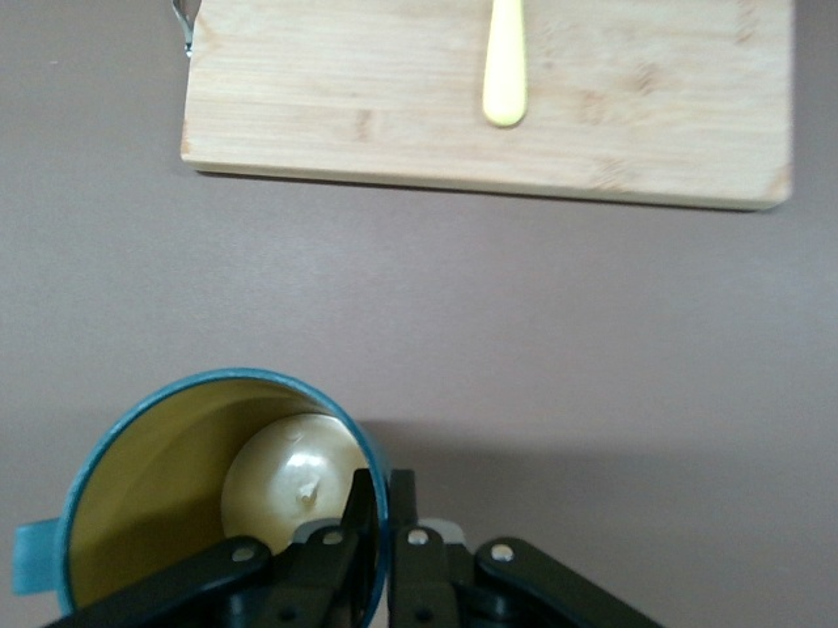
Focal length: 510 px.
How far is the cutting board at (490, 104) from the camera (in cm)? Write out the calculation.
Real size ~ 33.6 cm
Edge pixels: (186, 104), (790, 104)
Apparent size = 790 - 186 = 604 px
Depth = focal length * real size / apparent size = 510 * 33.6 / 604 = 28.4 cm
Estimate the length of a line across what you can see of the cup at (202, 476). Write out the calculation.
Real size ~ 8.1 cm
Edge pixels: (63, 510), (368, 437)
Apparent size = sqrt((368 - 63)**2 + (510 - 437)**2) = 314 px
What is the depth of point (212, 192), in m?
0.29
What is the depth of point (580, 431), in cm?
27.8
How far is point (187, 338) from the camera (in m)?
0.28
